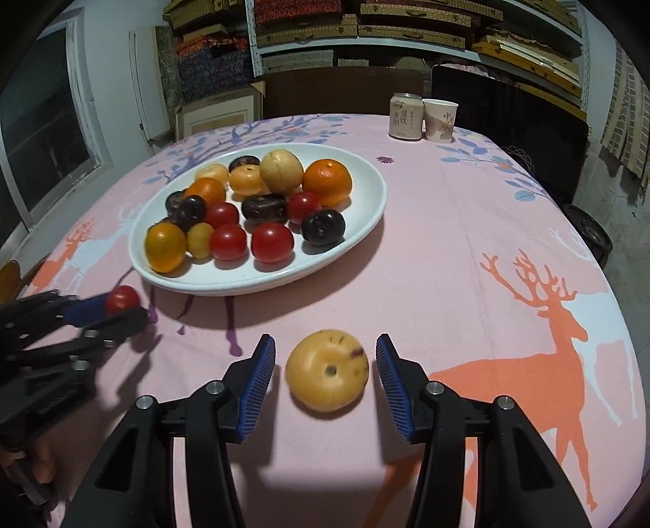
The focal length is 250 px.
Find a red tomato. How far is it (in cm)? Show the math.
Pixel: (271, 243)
Edges: (251, 243), (293, 243)
Size in pixels = 293 - 251 = 42 px
Real size ≈ 3.0 cm
Depth = focal length × real size / size in pixels = 250 × 3.0 / 42 = 17.9 cm
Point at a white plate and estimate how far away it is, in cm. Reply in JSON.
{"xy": [215, 273], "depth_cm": 18.1}
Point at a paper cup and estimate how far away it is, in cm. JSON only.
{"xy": [438, 112], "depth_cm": 34.8}
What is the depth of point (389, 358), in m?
0.097
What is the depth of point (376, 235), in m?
0.211
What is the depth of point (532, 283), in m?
0.160
